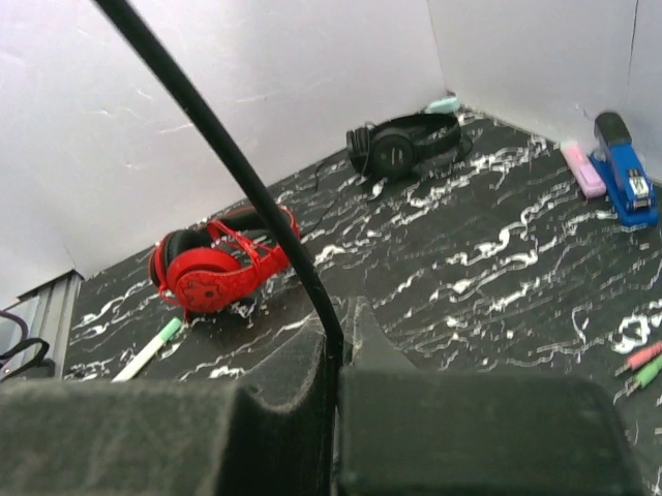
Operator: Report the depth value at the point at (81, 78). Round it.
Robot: The point at (81, 78) sits about 65 centimeters away.
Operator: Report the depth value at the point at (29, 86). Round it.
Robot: 64 centimeters or so.
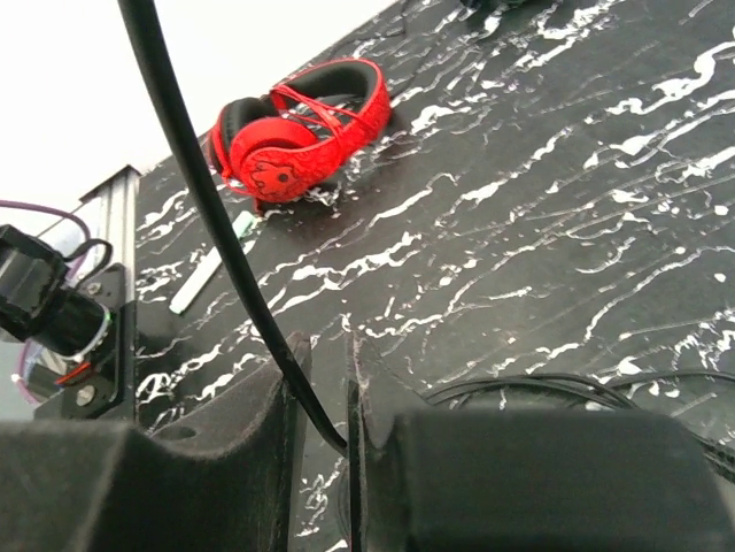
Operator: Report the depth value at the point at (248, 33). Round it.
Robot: The point at (248, 33) sits about 64 centimeters away.
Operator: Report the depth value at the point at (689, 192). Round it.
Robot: 32 centimeters or so.
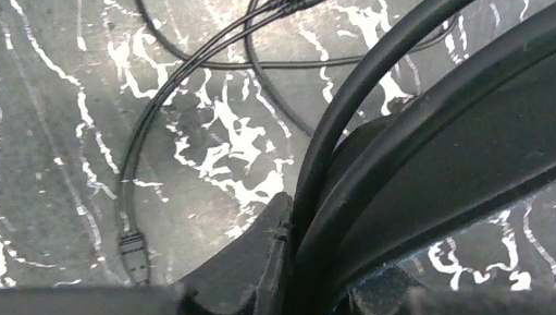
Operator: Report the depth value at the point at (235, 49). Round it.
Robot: The point at (235, 49) sits about 27 centimeters away.
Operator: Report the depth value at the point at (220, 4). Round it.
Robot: 27 centimeters or so.
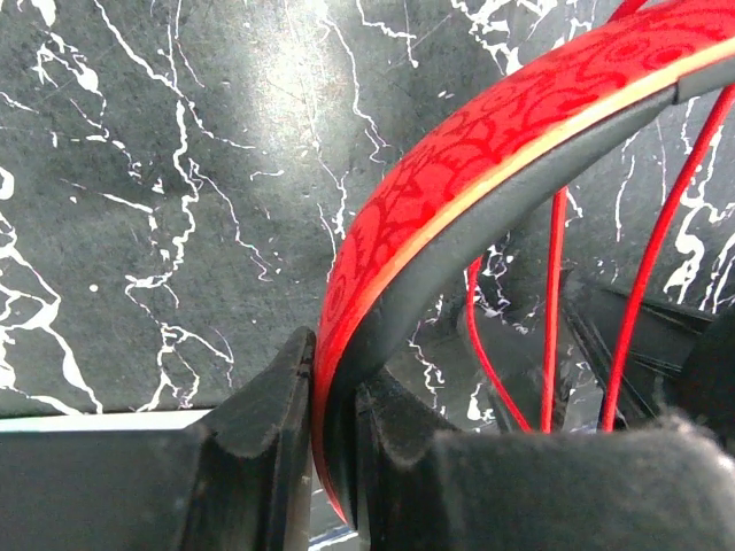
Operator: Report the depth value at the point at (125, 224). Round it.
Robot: The point at (125, 224) sits about 18 centimeters away.
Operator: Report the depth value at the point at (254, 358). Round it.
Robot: 25 centimeters or so.
